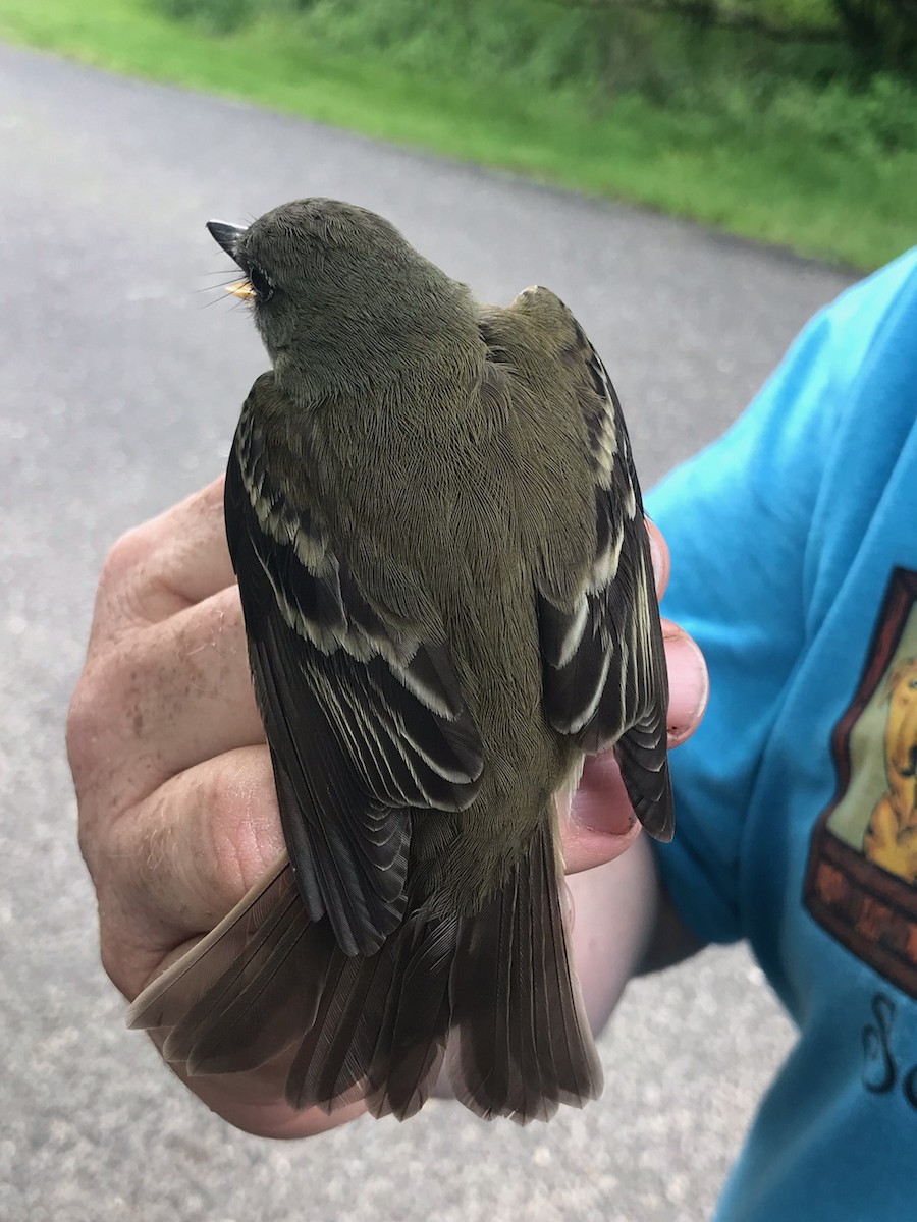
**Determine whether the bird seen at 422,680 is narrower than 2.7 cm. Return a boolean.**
False

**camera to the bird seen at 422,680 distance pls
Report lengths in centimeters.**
21.8 cm from the camera.

